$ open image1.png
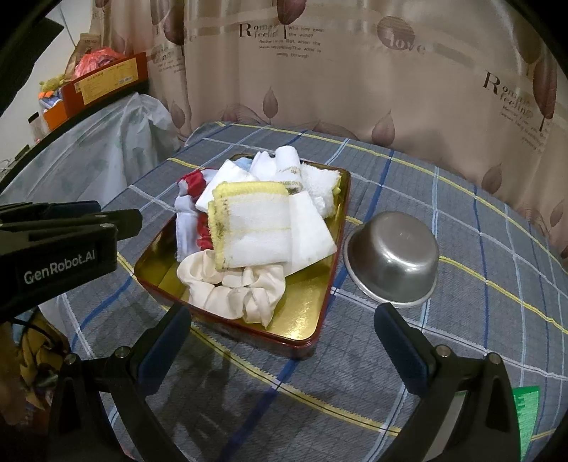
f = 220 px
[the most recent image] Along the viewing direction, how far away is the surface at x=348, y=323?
About 7.5 inches
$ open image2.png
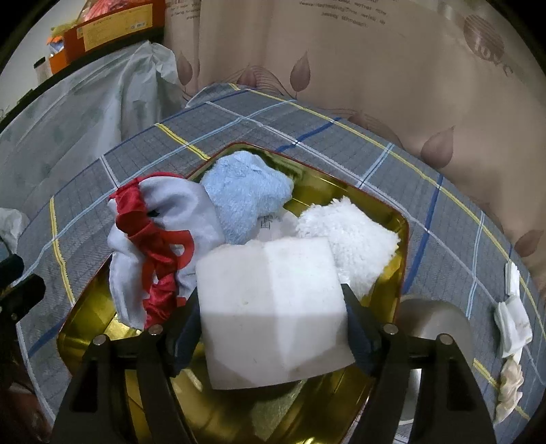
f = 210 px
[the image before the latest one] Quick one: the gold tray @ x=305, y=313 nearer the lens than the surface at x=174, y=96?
Yep
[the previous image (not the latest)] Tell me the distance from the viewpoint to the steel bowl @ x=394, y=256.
About 7.6 inches
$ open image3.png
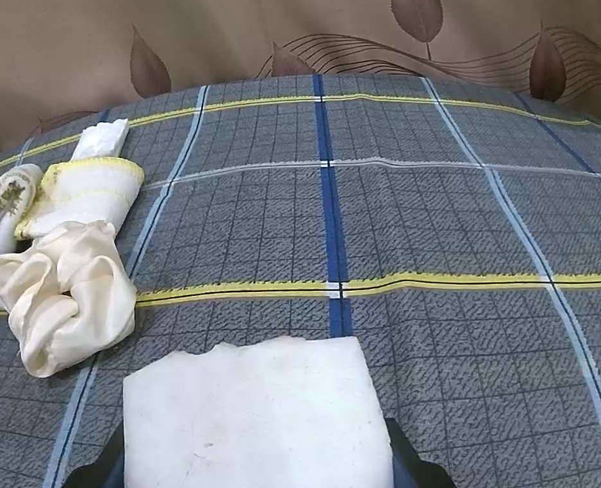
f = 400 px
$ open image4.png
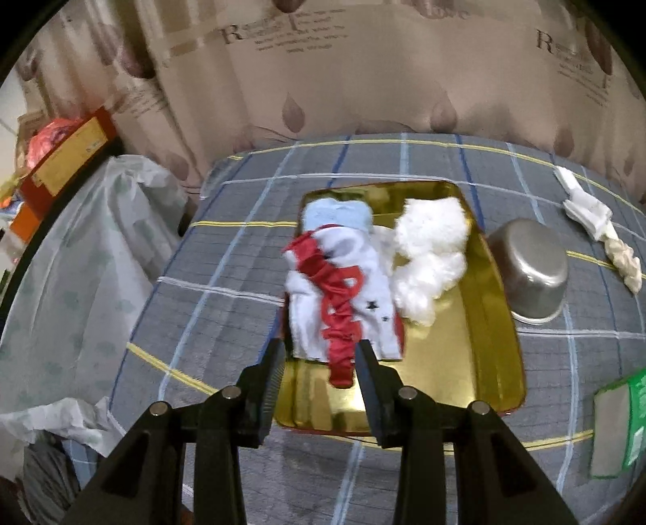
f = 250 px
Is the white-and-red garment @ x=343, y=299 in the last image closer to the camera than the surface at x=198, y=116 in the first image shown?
Yep
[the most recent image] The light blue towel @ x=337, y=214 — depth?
About 9.5 inches
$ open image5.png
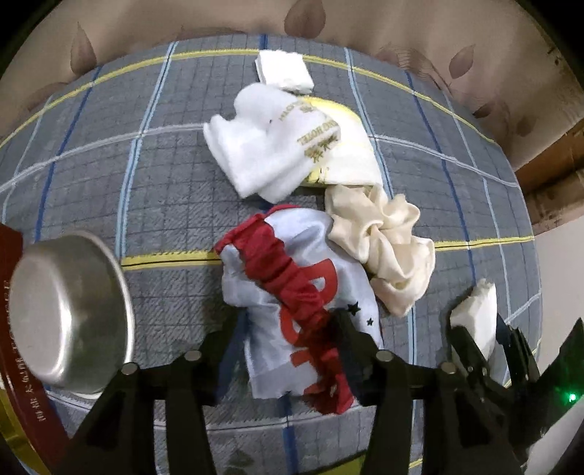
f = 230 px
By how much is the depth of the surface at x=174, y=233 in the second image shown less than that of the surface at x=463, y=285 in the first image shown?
3.8 inches
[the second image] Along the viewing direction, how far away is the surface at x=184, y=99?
About 16.9 inches
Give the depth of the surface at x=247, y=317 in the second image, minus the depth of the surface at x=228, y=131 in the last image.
-1.2 inches
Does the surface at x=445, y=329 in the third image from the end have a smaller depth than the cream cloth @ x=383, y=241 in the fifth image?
Nope
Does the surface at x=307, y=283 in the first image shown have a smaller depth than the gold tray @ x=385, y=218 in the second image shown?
Nope
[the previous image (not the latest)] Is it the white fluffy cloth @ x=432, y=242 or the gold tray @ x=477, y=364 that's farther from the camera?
The white fluffy cloth
